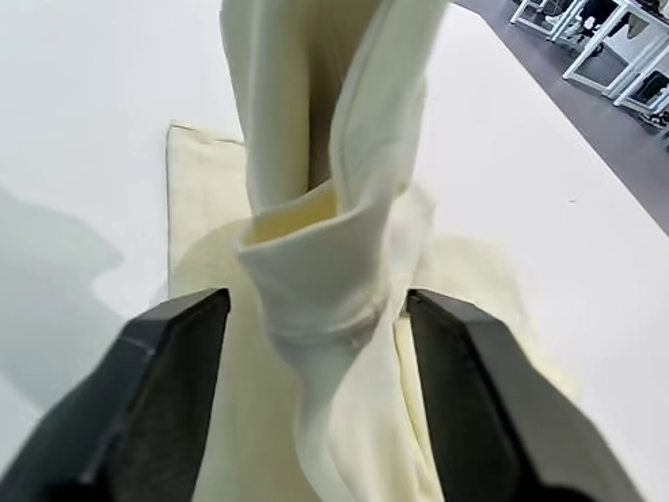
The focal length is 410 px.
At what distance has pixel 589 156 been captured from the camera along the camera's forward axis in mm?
491

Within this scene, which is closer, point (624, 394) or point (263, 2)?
point (263, 2)

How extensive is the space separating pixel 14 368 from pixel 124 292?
0.042 m

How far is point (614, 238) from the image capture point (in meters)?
0.375

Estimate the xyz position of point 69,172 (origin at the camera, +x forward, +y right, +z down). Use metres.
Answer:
(0.181, -0.117, -0.034)

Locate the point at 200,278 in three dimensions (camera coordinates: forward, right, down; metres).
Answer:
(0.173, -0.057, 0.012)

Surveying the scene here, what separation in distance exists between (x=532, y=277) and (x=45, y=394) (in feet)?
0.900

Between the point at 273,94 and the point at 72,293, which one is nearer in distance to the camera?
the point at 273,94

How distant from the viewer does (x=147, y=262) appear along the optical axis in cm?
16.8

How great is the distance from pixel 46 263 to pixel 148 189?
59 millimetres

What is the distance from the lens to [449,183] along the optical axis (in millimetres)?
320

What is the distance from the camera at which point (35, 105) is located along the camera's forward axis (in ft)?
0.654

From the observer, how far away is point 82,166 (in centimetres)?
18.6

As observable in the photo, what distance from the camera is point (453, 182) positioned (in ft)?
1.064

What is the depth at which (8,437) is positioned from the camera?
111 mm

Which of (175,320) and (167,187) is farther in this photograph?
(167,187)

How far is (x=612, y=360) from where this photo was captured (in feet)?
0.843

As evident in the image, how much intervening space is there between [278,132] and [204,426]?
0.205 ft

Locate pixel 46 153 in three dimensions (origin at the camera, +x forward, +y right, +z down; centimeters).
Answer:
(18.3, -12.9, -4.3)

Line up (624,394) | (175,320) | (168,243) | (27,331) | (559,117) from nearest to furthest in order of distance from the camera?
(175,320) < (27,331) < (168,243) < (624,394) < (559,117)

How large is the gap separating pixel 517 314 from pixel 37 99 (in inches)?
11.05

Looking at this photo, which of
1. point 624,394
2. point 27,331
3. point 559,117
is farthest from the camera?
point 559,117

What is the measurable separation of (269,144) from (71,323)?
0.105m
